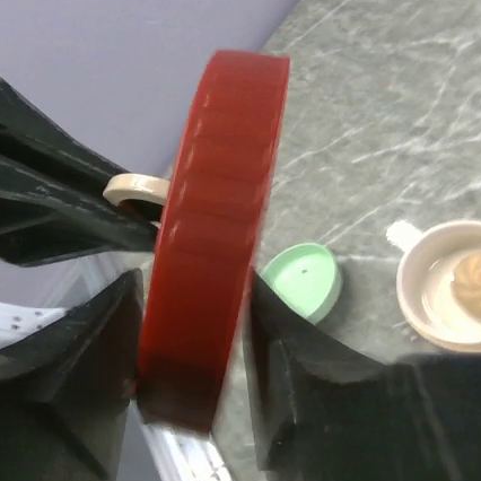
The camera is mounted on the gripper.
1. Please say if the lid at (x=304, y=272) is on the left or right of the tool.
right
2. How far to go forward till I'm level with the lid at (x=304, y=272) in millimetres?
about 223 millimeters
